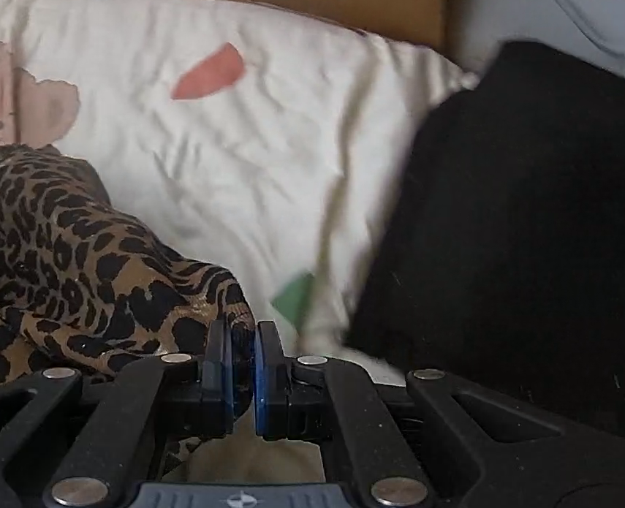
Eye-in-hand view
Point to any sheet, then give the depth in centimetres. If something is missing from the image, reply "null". (220, 148), 45 centimetres
